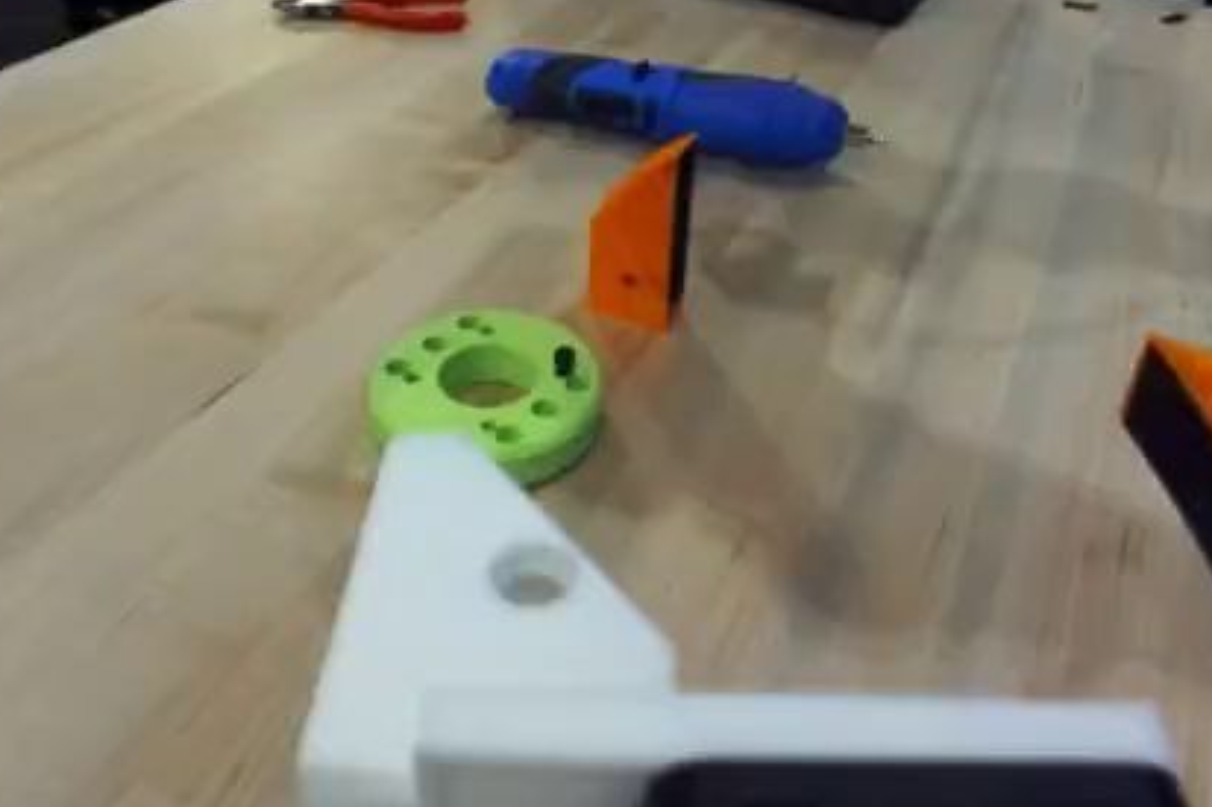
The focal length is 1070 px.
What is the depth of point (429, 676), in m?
0.118
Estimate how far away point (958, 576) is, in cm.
36.5
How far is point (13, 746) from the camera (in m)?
0.295
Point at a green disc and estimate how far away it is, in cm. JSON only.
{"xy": [488, 377], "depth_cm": 42.3}
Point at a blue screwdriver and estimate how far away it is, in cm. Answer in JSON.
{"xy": [767, 124], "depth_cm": 56.5}
